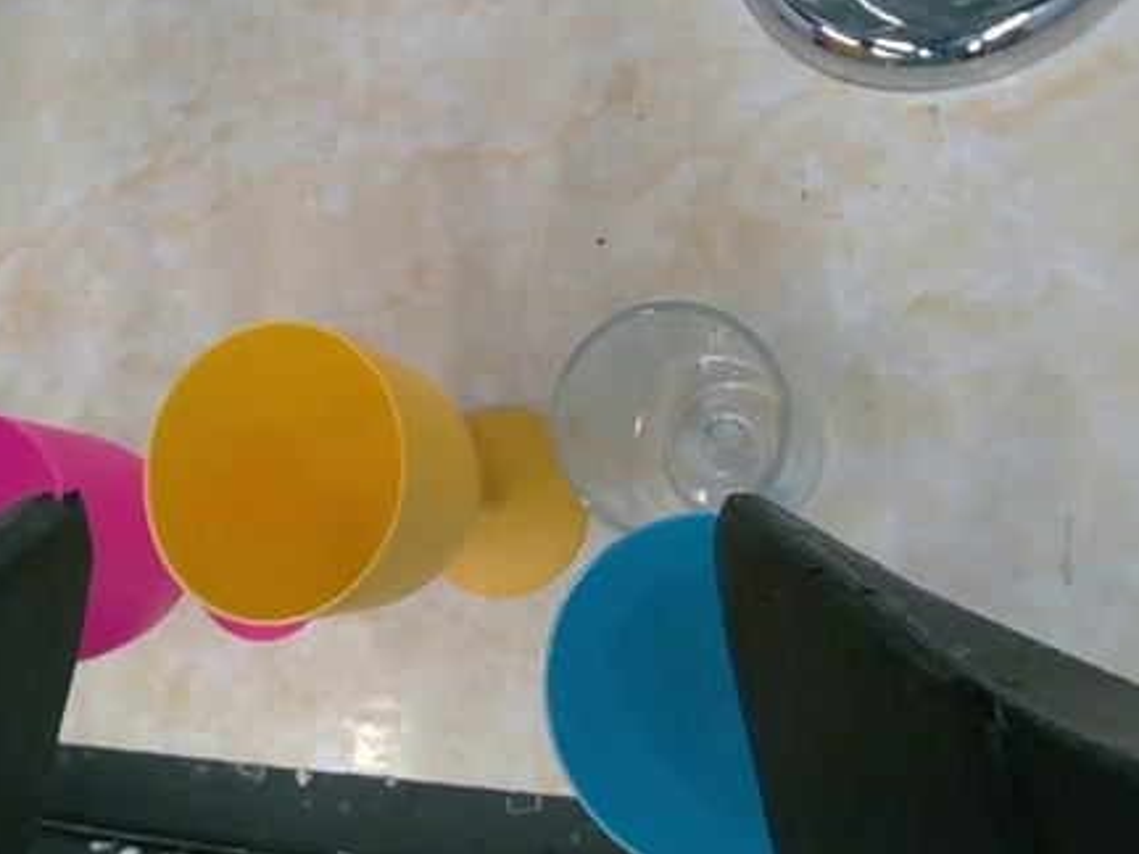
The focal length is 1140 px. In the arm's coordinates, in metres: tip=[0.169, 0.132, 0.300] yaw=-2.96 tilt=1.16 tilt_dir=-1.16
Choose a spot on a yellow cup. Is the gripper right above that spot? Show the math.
Yellow cup: pixel (309, 470)
Going straight down, the gripper lands at: (658, 568)
Gap right in the picture ≈ -0.115 m
Gap up in the picture ≈ 0.033 m
Picture right, in the arm's axes = (cos(yaw), sin(yaw)) = (cos(-2.96), sin(-2.96)) = (-0.984, -0.181)
Picture up, in the arm's axes = (-sin(yaw), cos(yaw)) = (0.181, -0.984)
Move = gap right × picture right + gap up × picture up = -0.115 × (-0.984, -0.181) + 0.033 × (0.181, -0.984) = (0.119, -0.012) m
Target = tip + move = (0.169, 0.132) + (0.119, -0.012) = (0.288, 0.120) m
Distance to move = √(0.119² + (-0.012)²) = 0.120 m
Lined up (within 0.02 m)? 0.120 ≥ 0.02, so no
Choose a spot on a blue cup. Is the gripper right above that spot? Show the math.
Blue cup: pixel (642, 697)
Going straight down, the gripper lands at: (658, 568)
Gap right in the picture ≈ -0.007 m
Gap up in the picture ≈ -0.029 m
Picture right, in the arm's axes = (cos(yaw), sin(yaw)) = (cos(-2.96), sin(-2.96)) = (-0.984, -0.181)
Picture up, in the arm's axes = (-sin(yaw), cos(yaw)) = (0.181, -0.984)
Move = gap right × picture right + gap up × picture up = -0.007 × (-0.984, -0.181) + (-0.029) × (0.181, -0.984) = (0.002, 0.030) m
Target = tip + move = (0.169, 0.132) + (0.002, 0.030) = (0.171, 0.162) m
Distance to move = √(0.002² + 0.030²) = 0.030 m
Lined up (within 0.02 m)? 0.030 ≥ 0.02, so no
